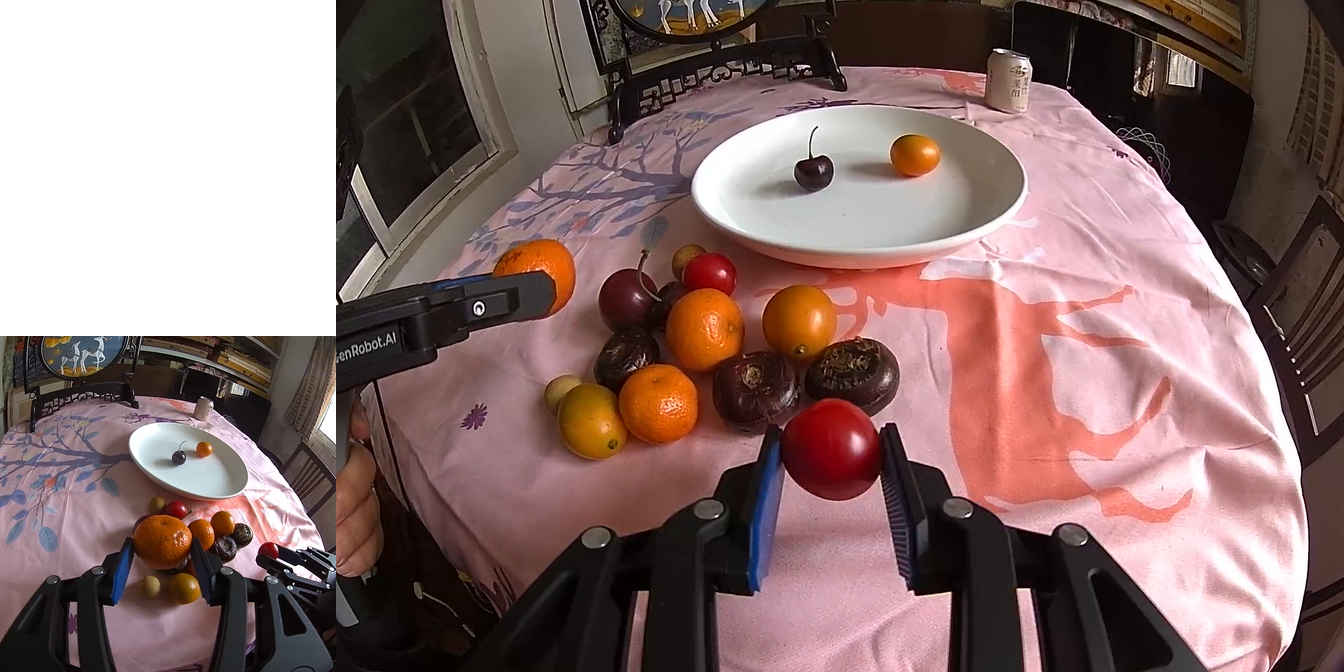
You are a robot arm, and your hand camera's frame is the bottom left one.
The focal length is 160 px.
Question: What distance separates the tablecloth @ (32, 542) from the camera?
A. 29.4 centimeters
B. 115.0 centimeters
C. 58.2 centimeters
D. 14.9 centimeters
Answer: D.

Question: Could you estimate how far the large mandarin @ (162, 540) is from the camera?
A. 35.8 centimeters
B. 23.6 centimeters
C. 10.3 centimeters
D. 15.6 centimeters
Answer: C.

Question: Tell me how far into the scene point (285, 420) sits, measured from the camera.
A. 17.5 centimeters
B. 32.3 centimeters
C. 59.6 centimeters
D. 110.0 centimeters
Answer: D.

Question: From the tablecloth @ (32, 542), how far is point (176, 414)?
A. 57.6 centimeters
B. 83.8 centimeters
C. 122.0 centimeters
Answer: A.

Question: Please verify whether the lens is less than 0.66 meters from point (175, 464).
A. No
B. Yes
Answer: B.

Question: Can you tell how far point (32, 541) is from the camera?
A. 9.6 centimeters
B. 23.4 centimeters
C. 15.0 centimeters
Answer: C.

